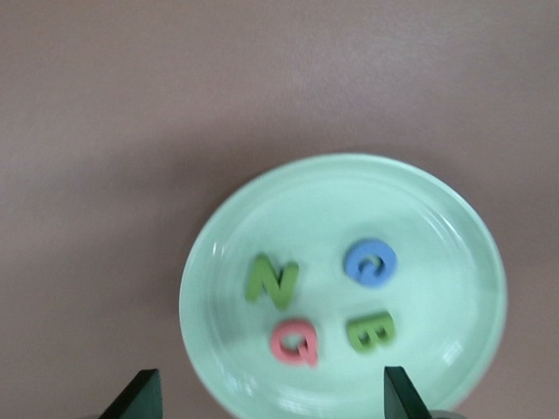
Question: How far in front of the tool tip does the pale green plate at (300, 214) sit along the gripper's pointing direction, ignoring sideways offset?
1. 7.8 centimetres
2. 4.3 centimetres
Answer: 1.

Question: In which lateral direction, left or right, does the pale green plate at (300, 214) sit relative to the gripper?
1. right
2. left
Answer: 1.

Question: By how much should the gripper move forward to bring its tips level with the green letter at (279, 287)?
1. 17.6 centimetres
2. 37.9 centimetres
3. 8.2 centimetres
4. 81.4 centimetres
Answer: 3.

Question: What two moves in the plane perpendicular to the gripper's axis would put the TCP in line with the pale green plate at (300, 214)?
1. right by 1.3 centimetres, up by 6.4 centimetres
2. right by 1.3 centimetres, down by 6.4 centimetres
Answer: 1.

